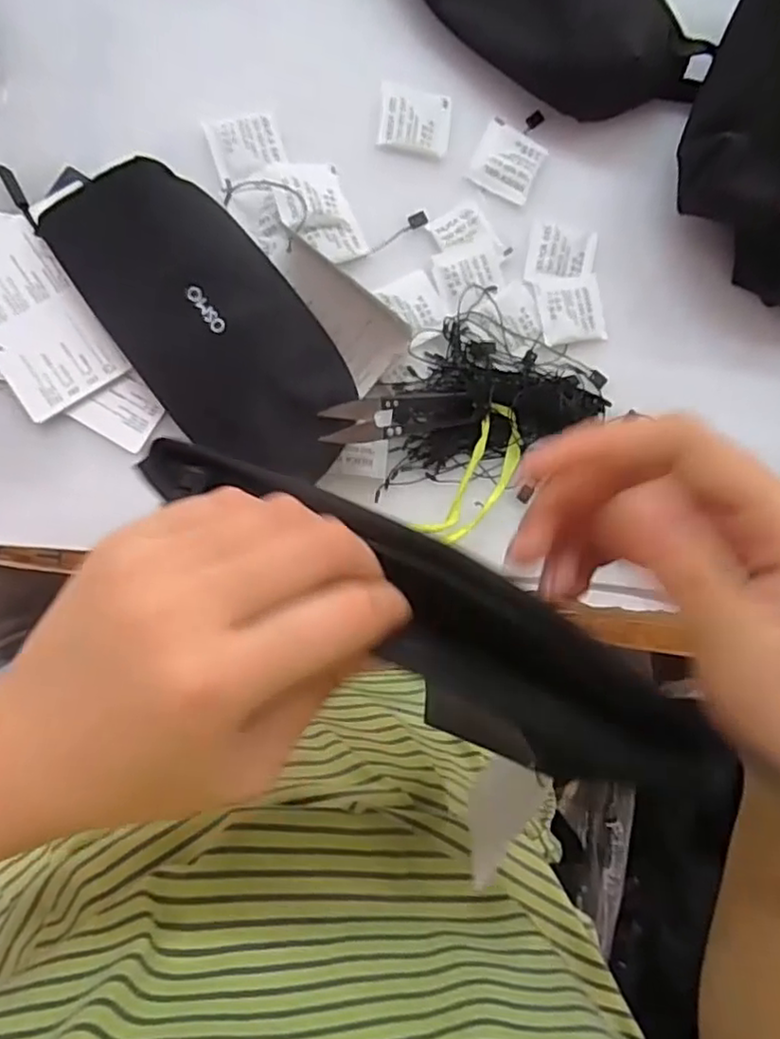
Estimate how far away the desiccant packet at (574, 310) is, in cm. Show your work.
Endpoints: (564, 278), (575, 344)
True size ~ 3.9 cm
Size in the image = sqrt((575 - 564)**2 + (344 - 278)**2) = 67 px
Focal length ~ 660 px
Distance from the camera = focal length * true size / size in the image = 660 * 3.9 / 67 = 38.4 cm
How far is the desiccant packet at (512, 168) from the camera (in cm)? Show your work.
Endpoints: (523, 131), (491, 194)
True size ~ 4.2 cm
Size in the image = sqrt((523 - 491)**2 + (194 - 131)**2) = 71 px
Distance from the camera = focal length * true size / size in the image = 660 * 4.2 / 71 = 39.0 cm
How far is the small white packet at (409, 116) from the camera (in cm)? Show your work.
Endpoints: (379, 113), (450, 129)
True size ~ 4.2 cm
Size in the image = sqrt((450 - 379)**2 + (129 - 113)**2) = 73 px
Distance from the camera = focal length * true size / size in the image = 660 * 4.2 / 73 = 38.0 cm
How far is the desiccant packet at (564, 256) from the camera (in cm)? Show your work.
Endpoints: (526, 253), (596, 253)
True size ~ 4.1 cm
Size in the image = 596 - 526 = 70 px
Distance from the camera = focal length * true size / size in the image = 660 * 4.1 / 70 = 38.7 cm
